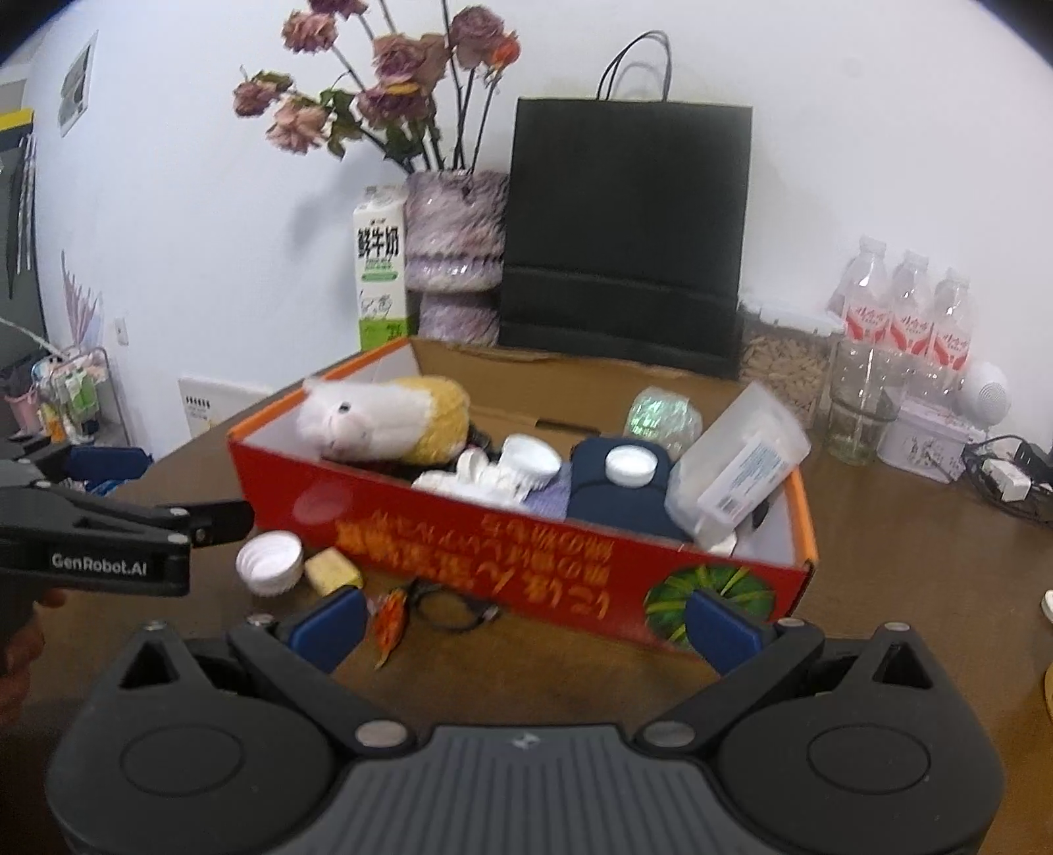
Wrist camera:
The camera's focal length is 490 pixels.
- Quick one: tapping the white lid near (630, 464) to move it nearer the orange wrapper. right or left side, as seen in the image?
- Right.
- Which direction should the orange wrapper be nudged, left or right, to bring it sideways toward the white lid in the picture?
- Right.
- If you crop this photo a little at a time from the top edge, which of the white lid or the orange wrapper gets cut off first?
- The white lid.
